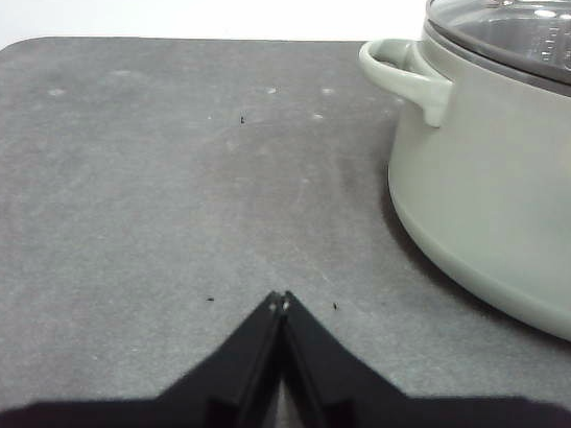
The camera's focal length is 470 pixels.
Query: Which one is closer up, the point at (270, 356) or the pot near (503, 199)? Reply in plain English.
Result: Of the pot near (503, 199) and the point at (270, 356), the one nearer the lens is the point at (270, 356).
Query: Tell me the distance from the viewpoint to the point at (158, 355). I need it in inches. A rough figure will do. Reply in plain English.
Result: From the viewpoint of this photo, the point at (158, 355) is 10in away.
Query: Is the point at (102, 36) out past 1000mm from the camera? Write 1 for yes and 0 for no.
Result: 0
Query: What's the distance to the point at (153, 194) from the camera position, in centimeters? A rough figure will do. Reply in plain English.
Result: In camera coordinates, the point at (153, 194) has a depth of 36cm.
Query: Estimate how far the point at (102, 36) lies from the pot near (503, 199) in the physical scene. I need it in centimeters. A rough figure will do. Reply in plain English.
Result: Straight-line distance, the pot near (503, 199) to the point at (102, 36): 67cm.
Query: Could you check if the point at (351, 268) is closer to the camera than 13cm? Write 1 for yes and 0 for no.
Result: 0
